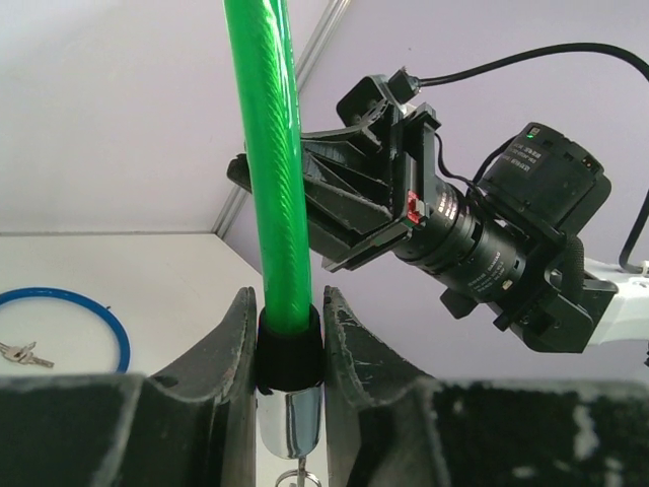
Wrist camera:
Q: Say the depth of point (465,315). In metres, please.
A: Around 0.333 m.
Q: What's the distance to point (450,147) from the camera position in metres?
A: Around 0.824 m.
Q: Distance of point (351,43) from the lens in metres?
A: Around 0.905 m.
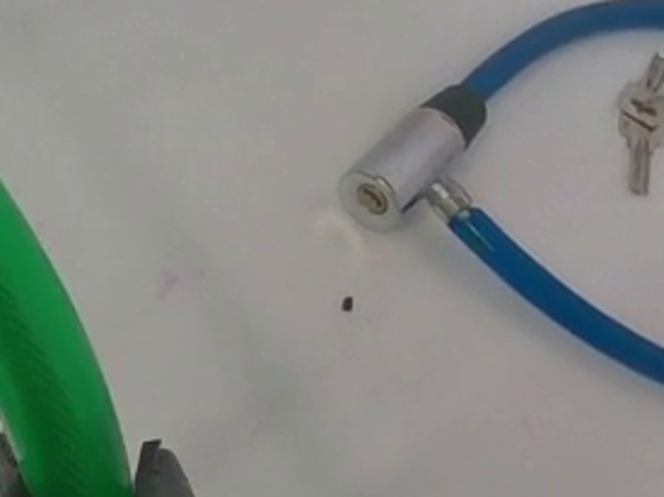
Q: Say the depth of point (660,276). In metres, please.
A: Around 0.415 m.
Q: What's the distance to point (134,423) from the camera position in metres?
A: Around 0.307 m.
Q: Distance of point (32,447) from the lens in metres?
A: Around 0.103 m.
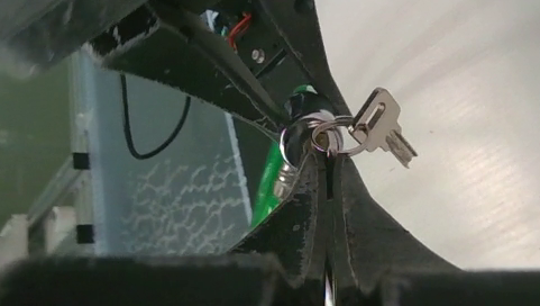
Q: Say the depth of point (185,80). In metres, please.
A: Around 0.160 m.
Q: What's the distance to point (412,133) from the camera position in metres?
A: Around 0.337 m.
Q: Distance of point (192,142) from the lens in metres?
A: Around 0.574 m.
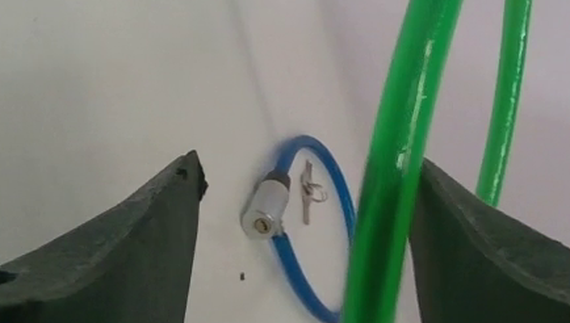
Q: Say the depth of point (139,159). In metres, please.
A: Around 0.311 m.
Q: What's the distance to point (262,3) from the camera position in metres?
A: Around 0.526 m.
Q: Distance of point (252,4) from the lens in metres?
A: Around 0.506 m.
